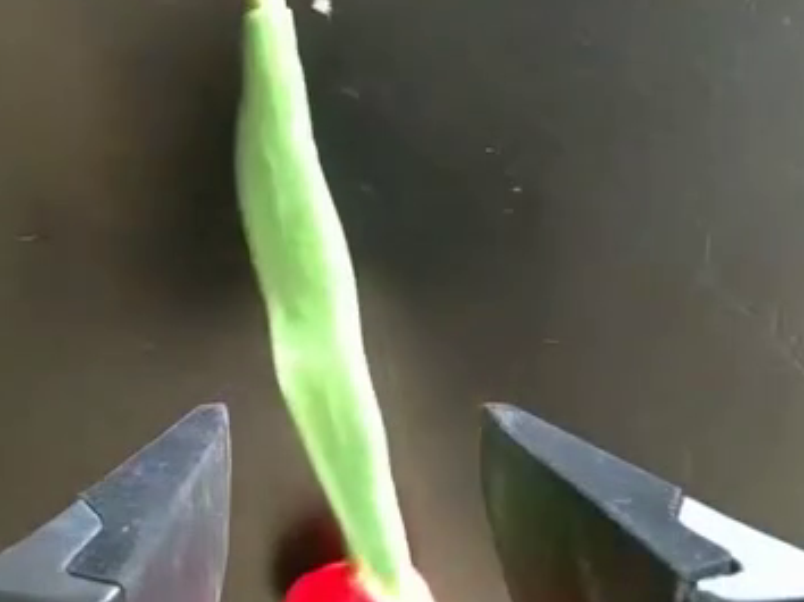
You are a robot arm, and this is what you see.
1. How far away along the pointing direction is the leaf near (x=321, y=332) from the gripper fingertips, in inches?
0.8 in
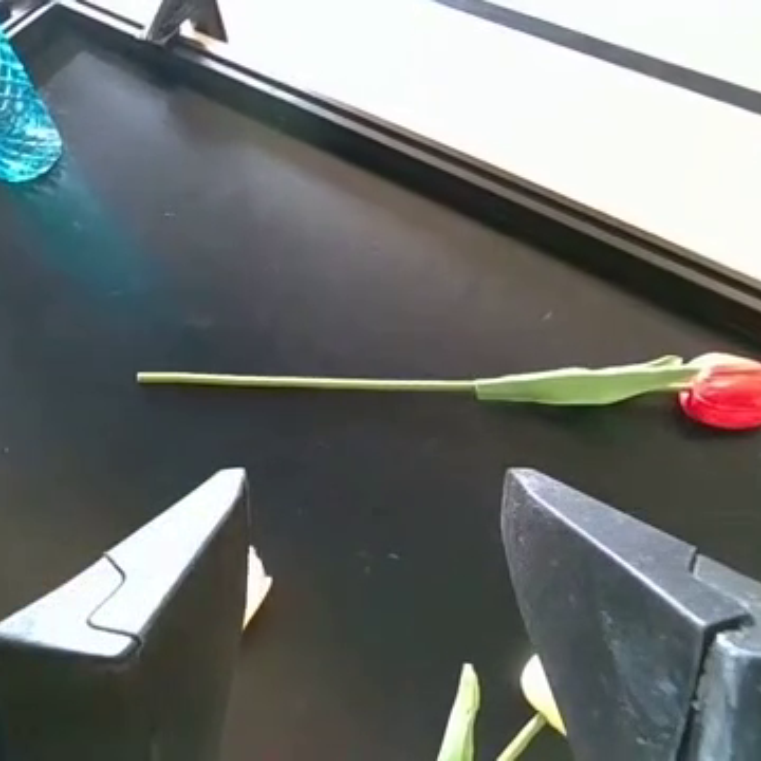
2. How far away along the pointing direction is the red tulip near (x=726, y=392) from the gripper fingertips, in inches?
8.4 in
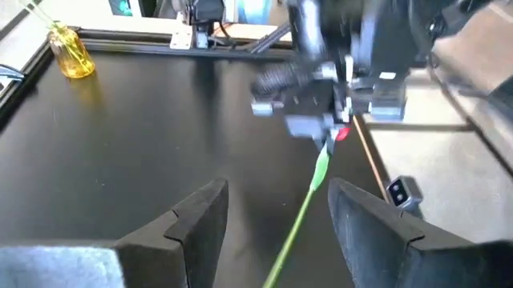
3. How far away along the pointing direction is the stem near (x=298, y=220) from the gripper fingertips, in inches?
10.5 in
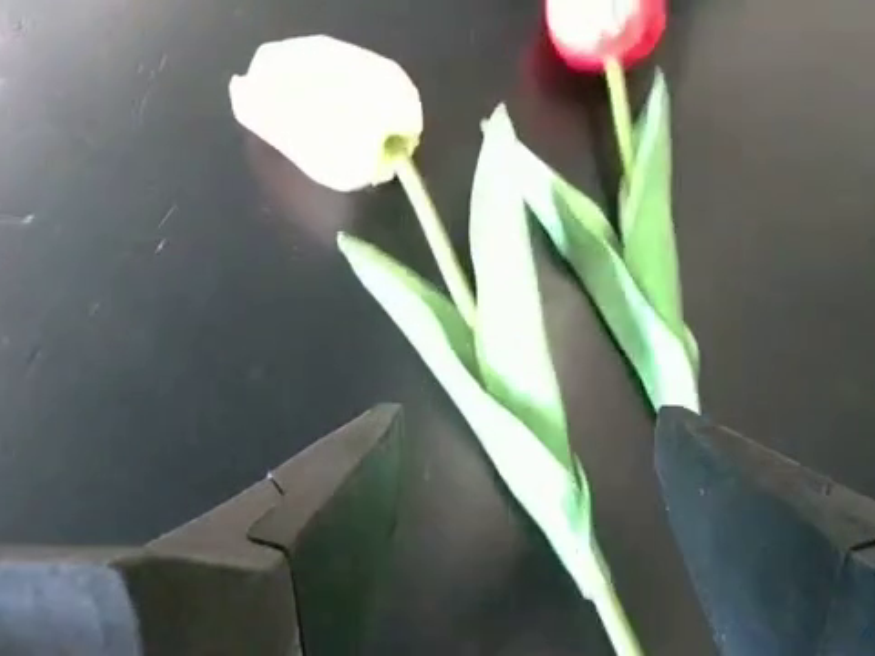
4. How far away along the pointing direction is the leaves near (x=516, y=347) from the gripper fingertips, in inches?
1.2 in
